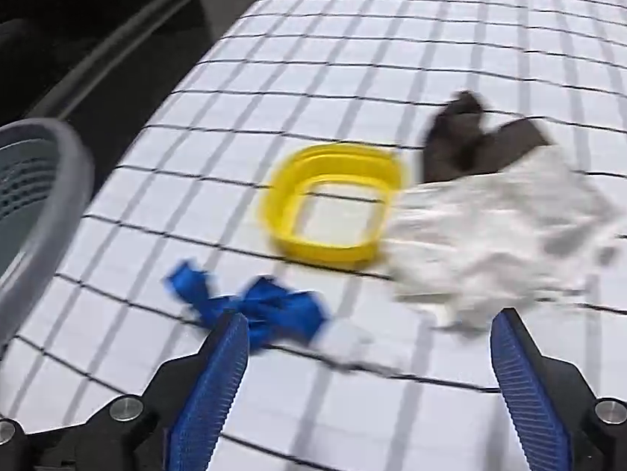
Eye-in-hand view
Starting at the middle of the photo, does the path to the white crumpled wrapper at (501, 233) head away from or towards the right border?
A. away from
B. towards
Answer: B
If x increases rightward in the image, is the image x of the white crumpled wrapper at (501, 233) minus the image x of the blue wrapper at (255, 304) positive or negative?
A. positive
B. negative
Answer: A
